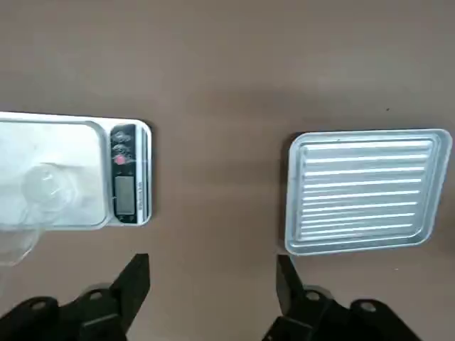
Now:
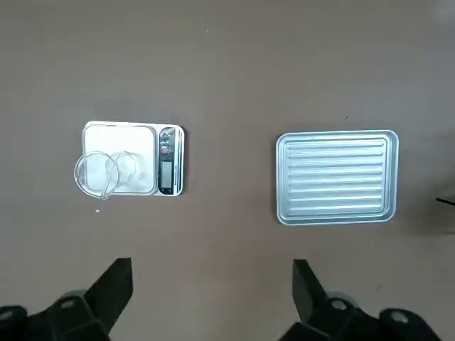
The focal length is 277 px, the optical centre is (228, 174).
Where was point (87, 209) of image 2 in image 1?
[1, 246]
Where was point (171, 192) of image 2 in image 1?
[135, 221]
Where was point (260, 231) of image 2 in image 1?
[260, 262]
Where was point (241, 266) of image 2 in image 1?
[233, 305]
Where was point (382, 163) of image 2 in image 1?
[424, 172]
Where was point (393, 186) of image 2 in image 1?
[433, 200]
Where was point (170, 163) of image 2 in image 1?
[130, 179]
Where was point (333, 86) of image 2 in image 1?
[375, 62]
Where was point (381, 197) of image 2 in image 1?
[415, 214]
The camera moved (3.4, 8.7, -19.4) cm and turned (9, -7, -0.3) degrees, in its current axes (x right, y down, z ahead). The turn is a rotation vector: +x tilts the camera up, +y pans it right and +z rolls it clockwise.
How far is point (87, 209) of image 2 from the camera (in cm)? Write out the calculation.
Same point in image 1: (1, 246)
Lens distortion: small
With the camera's turn undone = (1, 246) rotated by (-9, 7, 0.3) degrees = (42, 285)
Shift in y = 285 - 209 = 76 px
Pixels from centre = 285 - 174 = 111 px
Depth = (focal length * move down - pixels from centre * move ahead) / shift = (277 * 8.7 - 111 * (-19.4)) / 76 = (2409.9 - (-2153.4)) / 76 = 4563.3 / 76 = 60.0 cm
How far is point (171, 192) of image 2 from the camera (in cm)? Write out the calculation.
Same point in image 1: (135, 221)
Lens distortion: small
With the camera's turn undone = (135, 221) rotated by (-9, 7, 0.3) degrees = (168, 265)
Shift in y = 265 - 192 = 73 px
Pixels from centre = 265 - 174 = 91 px
Depth = (focal length * move down - pixels from centre * move ahead) / shift = (277 * 8.7 - 91 * (-19.4)) / 73 = (2409.9 - (-1765.4)) / 73 = 4175.3 / 73 = 57.2 cm
